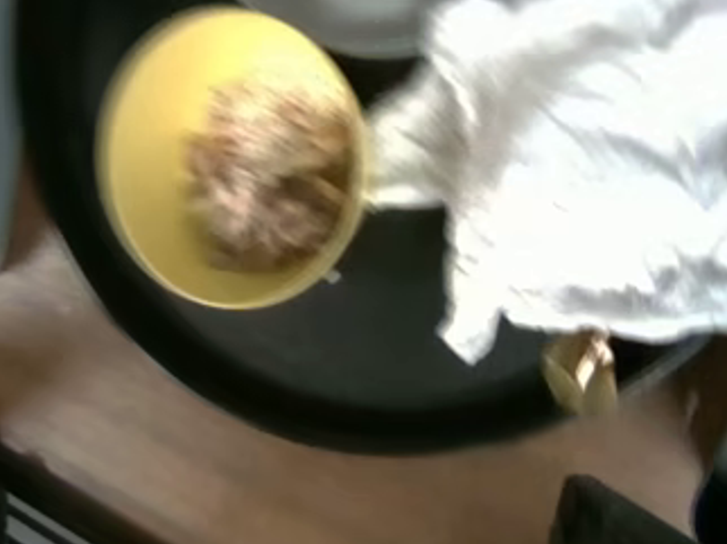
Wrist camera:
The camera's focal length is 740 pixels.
is the round black tray at pixel (328, 366) more right than the gripper fingers
Answer yes or no.
Yes

What distance along the pointing axis separates the jaws from the round black tray at pixel (328, 366)? Measure in cm.
21.3

